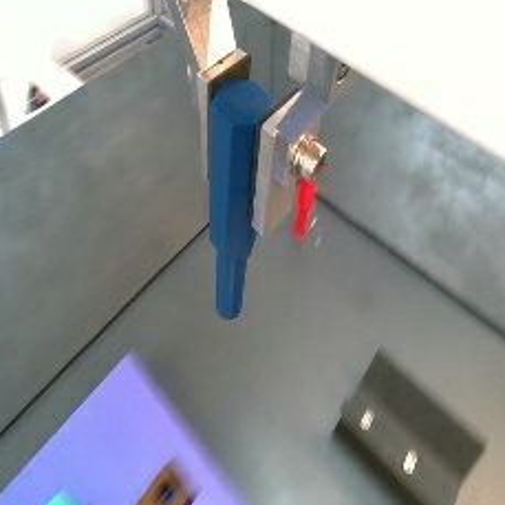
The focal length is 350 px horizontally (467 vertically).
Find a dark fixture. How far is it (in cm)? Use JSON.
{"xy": [411, 439], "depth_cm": 37.5}
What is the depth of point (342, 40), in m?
0.074
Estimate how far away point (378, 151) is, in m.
0.516
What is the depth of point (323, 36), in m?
0.076
